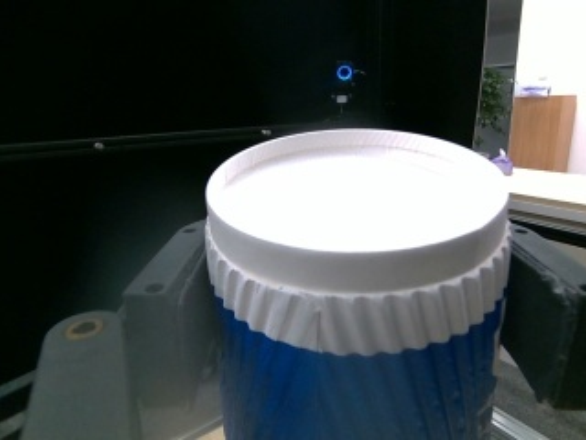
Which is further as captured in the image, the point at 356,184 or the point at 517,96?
the point at 517,96

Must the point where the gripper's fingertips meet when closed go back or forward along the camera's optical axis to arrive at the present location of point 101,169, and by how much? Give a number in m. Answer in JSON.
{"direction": "forward", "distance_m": 1.083}

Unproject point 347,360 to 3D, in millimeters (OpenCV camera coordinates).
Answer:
(9, 22, 62)

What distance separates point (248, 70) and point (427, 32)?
0.690 metres

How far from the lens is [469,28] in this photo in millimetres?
1332

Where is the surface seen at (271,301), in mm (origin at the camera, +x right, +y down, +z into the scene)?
(-3, 13, 63)

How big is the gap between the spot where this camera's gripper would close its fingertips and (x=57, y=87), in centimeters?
124.2

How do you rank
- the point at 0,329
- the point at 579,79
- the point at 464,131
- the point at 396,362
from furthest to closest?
1. the point at 579,79
2. the point at 464,131
3. the point at 0,329
4. the point at 396,362

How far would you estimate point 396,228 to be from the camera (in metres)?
0.064

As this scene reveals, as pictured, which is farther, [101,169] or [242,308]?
[101,169]

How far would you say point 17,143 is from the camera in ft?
3.511

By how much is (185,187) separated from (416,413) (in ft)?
4.464

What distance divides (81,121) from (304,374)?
1280 mm

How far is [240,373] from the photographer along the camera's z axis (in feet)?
0.238

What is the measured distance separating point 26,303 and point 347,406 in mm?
1319

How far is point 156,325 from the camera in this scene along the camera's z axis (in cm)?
7.2

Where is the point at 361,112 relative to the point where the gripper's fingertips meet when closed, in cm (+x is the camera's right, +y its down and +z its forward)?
(29.3, -48.6, 164.6)

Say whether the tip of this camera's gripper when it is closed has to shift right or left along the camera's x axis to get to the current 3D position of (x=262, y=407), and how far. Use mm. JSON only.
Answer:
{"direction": "left", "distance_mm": 20}

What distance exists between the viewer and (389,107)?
167.2 centimetres

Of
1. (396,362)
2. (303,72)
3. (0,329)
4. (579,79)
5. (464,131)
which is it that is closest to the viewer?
(396,362)

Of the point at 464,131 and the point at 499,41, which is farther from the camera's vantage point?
the point at 499,41

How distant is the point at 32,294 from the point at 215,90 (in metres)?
0.836

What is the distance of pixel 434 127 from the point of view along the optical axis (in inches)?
59.10

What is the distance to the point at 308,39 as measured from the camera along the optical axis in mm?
1599

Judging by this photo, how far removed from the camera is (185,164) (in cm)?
135.0

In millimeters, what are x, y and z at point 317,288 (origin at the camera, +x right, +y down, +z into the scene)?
(4, 10, 60)

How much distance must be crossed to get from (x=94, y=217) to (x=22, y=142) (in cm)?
26.5
